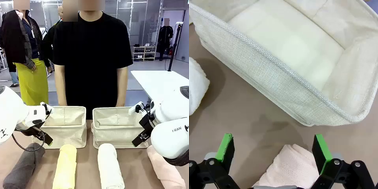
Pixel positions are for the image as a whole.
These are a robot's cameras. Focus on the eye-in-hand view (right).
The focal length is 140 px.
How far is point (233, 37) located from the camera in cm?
13.2

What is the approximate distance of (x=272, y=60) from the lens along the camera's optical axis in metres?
0.131

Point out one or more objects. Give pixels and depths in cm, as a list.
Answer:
- pale pink towel [293, 165]: 23.6 cm

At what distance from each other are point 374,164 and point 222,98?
389 millimetres

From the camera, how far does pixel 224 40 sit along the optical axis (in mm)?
148

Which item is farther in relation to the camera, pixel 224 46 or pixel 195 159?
pixel 195 159

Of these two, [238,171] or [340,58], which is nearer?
[238,171]

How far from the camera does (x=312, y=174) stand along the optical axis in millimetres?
239

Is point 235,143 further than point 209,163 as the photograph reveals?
Yes

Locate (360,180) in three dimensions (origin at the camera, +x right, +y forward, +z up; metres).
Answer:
(0.050, 0.070, -0.054)

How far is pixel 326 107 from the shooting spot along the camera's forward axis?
145mm

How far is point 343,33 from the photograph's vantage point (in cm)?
27.9

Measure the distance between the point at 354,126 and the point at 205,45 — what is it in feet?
1.112

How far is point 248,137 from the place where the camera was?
0.232m

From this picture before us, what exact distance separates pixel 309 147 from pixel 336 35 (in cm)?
24.8

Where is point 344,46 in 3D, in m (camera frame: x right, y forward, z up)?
(0.143, 0.302, 0.111)

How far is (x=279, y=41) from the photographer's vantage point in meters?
0.268

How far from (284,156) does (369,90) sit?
6.86 inches
